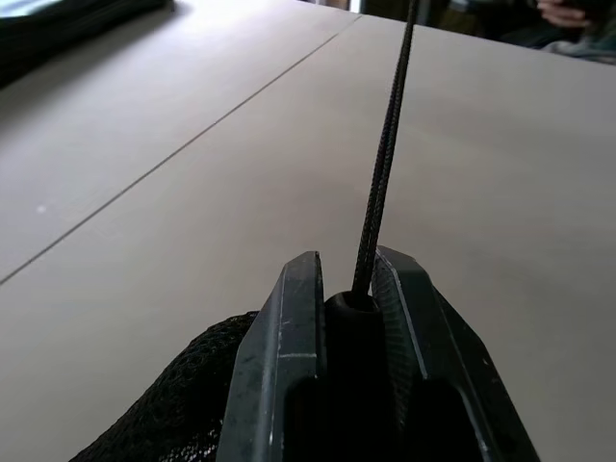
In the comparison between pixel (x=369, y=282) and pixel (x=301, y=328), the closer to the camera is pixel (x=301, y=328).
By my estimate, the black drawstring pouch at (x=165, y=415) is 7.6cm from the camera.
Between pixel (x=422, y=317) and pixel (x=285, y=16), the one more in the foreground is pixel (x=422, y=317).
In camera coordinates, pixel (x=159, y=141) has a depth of 25.2cm.
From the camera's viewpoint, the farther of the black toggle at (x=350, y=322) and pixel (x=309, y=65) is pixel (x=309, y=65).
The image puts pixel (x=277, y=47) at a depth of 39.6cm.
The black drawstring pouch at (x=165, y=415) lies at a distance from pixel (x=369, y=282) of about 5.4cm.
